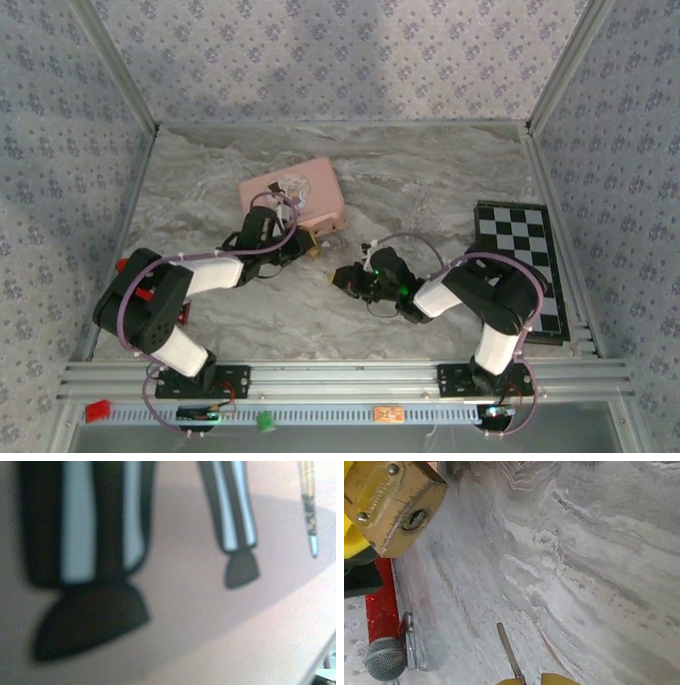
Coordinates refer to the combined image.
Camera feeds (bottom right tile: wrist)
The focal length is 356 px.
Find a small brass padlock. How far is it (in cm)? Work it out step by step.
Location: (391, 494)
Edge pixels: (355, 461), (423, 528)
Span in the image = √((423 − 355)² + (528 − 461)²) = 95 px
Actual span ≈ 2.8 cm
Distance from the camera = focal length × actual span / span in the image = 356 × 2.8 / 95 = 10.5 cm
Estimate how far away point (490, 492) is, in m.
0.178
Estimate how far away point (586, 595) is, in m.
0.115
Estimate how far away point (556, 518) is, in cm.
12.7
